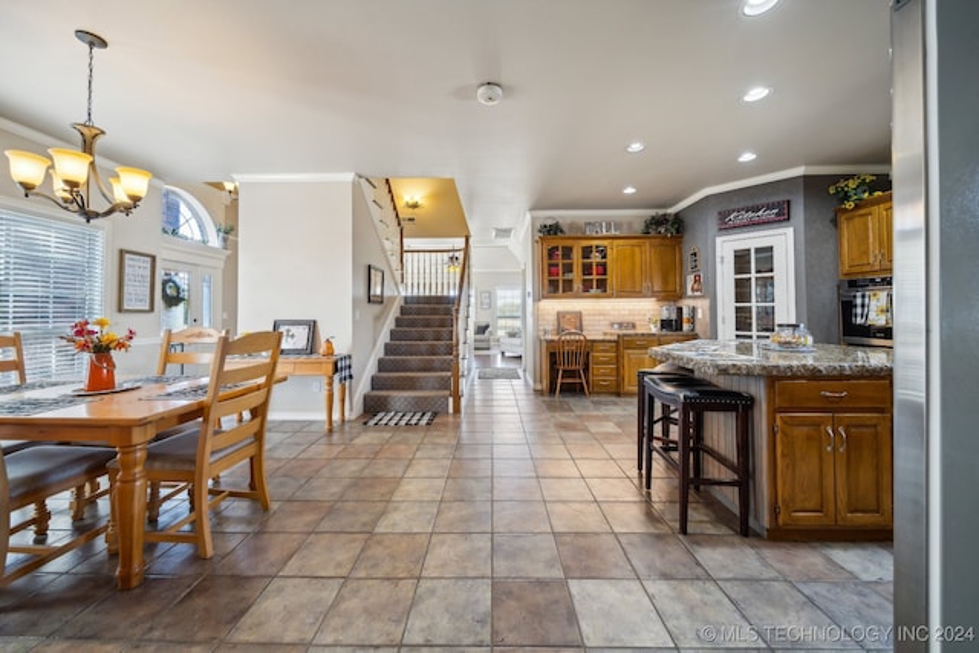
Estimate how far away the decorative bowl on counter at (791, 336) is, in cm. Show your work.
Endpoints: (769, 337), (813, 339)
Actual span ≈ 27.8 cm
Span in the image = √((813 − 769)² + (339 − 337)²) = 44 px
Focal length ≈ 390 px
Distance = focal length × actual span ÷ span in the image = 390 × 27.8 ÷ 44 = 246.4 cm
